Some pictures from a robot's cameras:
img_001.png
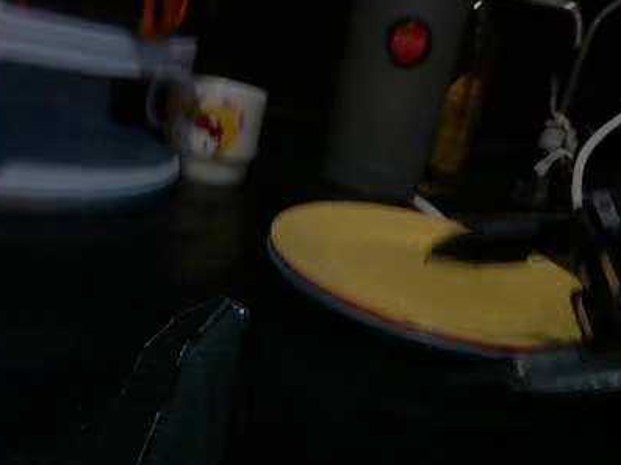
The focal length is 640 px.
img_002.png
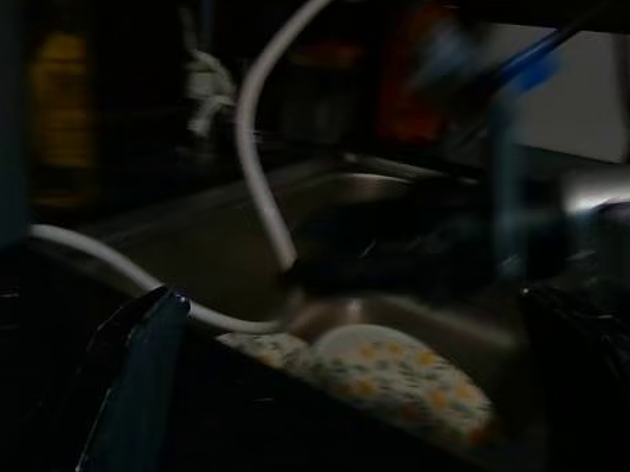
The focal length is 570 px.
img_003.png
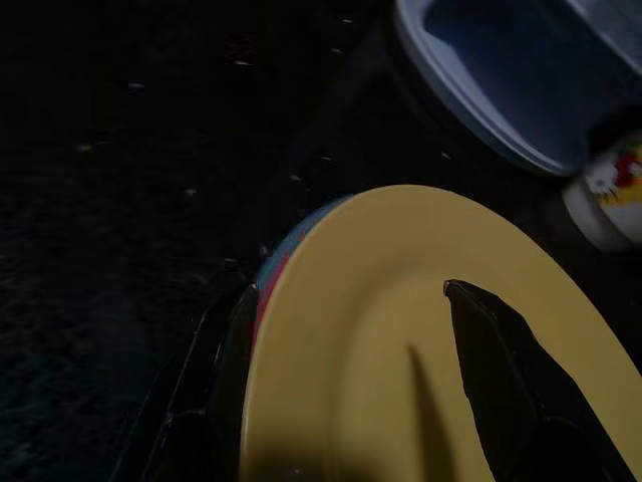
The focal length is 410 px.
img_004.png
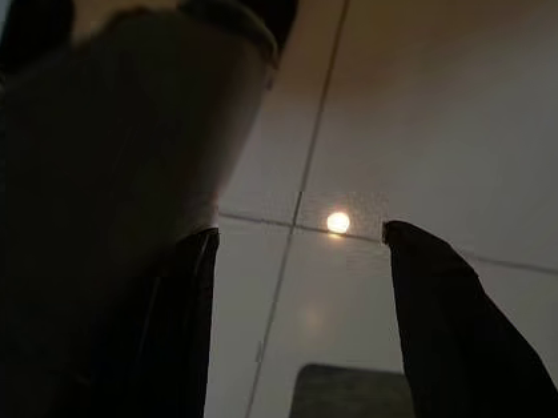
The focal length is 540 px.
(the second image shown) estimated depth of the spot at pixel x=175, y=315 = 104 mm
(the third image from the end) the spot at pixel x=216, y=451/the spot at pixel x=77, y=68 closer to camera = the spot at pixel x=216, y=451
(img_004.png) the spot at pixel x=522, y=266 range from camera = 676 mm
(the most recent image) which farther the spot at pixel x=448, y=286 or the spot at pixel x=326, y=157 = the spot at pixel x=326, y=157
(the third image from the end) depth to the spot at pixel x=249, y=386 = 276 mm
